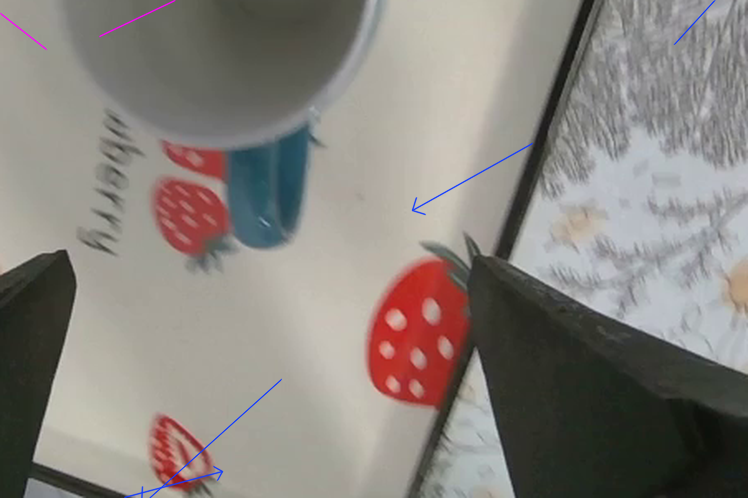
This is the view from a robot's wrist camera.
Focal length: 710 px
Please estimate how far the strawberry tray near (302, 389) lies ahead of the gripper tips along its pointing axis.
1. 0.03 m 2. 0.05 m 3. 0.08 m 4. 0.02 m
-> 2. 0.05 m
